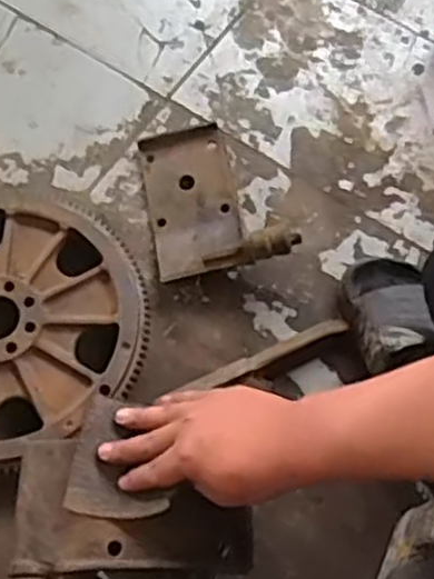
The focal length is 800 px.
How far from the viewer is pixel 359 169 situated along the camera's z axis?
98.6cm

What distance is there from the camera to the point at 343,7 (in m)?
1.07

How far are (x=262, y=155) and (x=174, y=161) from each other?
11.1cm

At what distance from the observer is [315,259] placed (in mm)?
938

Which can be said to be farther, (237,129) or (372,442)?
(237,129)

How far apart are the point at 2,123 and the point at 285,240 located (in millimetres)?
382

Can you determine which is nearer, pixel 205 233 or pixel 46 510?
pixel 46 510

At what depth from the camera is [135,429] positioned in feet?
2.22

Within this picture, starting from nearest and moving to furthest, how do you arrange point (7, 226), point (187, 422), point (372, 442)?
1. point (372, 442)
2. point (187, 422)
3. point (7, 226)

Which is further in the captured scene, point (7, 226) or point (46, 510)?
point (7, 226)

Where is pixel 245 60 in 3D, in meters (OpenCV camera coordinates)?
(0.037, -0.299, 1.031)

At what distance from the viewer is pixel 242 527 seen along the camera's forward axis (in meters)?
0.67

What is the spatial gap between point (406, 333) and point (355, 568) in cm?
23.7

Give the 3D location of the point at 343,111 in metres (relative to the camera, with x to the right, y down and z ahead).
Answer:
(0.160, -0.227, 1.011)

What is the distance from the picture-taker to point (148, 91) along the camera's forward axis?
100.3cm

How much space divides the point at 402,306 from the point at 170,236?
27.0cm

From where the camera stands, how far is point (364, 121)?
1.01 m

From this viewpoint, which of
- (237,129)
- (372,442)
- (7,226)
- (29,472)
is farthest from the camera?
(237,129)

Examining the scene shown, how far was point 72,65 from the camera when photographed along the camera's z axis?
1.01 m

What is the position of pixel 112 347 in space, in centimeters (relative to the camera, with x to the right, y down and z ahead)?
(-10.9, 6.0, 83.6)

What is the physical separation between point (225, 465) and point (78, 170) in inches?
19.54

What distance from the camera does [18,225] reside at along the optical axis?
88.4 centimetres
